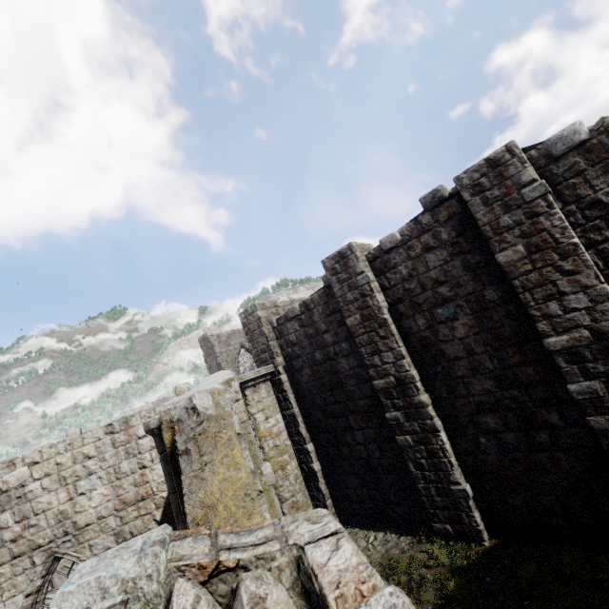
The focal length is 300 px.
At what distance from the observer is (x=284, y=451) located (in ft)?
34.4

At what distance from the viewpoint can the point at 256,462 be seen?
496 cm

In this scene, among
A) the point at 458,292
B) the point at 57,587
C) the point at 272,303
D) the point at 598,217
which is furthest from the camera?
the point at 57,587

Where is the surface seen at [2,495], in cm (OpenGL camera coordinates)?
(-798, -504, -804)

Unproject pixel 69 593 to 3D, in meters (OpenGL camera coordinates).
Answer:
(-1.02, -1.26, -1.33)

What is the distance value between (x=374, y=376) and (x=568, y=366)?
4.39m

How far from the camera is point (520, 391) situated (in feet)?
22.9

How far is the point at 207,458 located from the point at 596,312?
7158mm

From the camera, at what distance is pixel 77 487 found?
332 inches

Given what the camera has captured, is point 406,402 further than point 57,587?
No

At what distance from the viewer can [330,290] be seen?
33.3 ft

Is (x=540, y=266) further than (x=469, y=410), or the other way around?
(x=469, y=410)

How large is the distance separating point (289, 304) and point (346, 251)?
12299 mm

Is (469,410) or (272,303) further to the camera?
(272,303)

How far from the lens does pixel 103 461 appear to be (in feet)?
28.6

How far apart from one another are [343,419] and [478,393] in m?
4.43

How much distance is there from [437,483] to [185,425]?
7.42 meters

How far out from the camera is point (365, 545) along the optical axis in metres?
9.21

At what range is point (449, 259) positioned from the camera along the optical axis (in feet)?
25.2

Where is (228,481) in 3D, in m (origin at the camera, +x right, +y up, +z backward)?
(-0.73, -1.72, -2.96)

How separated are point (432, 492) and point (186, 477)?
7554mm

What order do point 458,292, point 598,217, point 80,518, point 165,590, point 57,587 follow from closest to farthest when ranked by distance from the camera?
point 165,590 < point 598,217 < point 458,292 < point 80,518 < point 57,587

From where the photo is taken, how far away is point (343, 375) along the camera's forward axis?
1015cm
